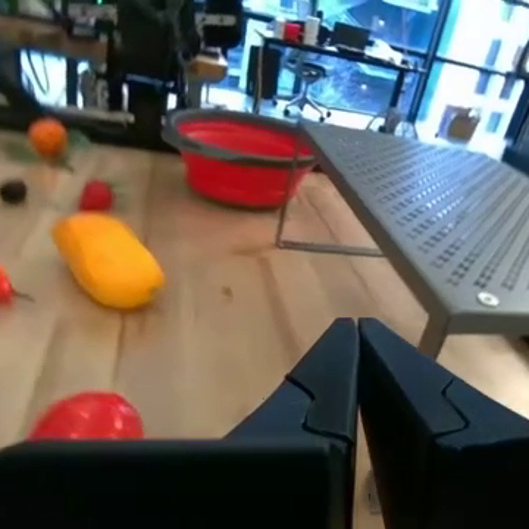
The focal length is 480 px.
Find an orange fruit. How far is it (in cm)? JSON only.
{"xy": [47, 131], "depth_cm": 57.8}
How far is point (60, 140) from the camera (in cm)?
58.8
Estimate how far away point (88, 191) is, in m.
0.486
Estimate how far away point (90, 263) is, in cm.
35.5
